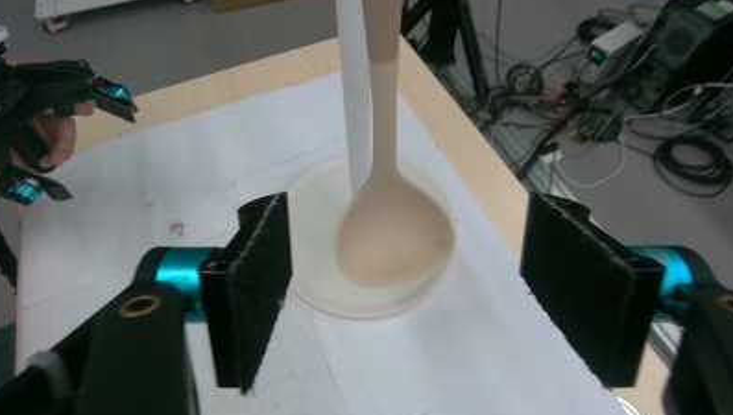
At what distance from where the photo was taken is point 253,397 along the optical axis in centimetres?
37.0

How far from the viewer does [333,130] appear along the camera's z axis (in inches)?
21.57

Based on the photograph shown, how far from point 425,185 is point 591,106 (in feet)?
4.116

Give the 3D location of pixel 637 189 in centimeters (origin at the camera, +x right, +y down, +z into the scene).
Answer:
(88.5, -6.1, 130.1)

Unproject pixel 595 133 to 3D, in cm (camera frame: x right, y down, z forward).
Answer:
(79.6, -25.7, 138.9)

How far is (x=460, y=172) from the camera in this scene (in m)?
0.512

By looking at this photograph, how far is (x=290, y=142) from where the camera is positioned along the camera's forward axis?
53.5 centimetres

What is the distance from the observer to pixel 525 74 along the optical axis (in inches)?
59.81

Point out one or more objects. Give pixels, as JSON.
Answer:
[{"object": "spoon", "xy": [394, 235]}]

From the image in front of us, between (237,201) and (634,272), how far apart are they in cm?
46.6

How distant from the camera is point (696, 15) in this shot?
116.9 cm

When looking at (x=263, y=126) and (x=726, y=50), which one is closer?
(x=263, y=126)

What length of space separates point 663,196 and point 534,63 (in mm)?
704

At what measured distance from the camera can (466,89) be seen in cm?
151.9

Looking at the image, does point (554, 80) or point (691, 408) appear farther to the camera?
point (554, 80)

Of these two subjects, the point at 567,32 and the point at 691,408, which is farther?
the point at 567,32

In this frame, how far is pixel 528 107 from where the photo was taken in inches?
57.88

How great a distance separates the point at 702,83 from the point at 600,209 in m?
0.513
